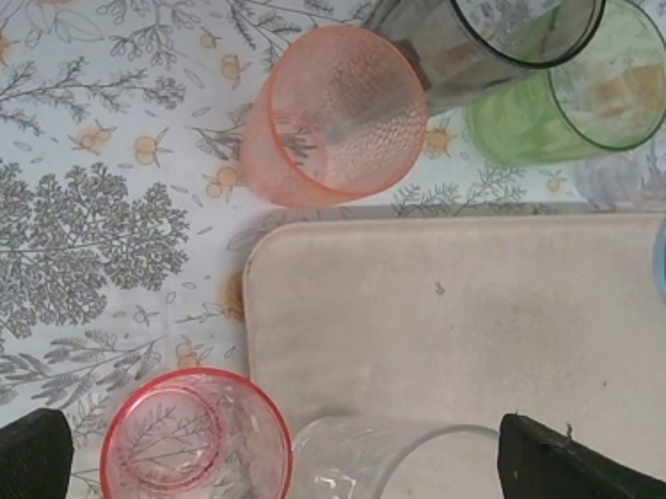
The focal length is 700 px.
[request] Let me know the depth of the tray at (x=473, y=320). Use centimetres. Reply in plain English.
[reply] The depth is 43.8 cm.
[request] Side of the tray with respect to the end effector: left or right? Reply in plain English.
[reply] Right, no doubt.
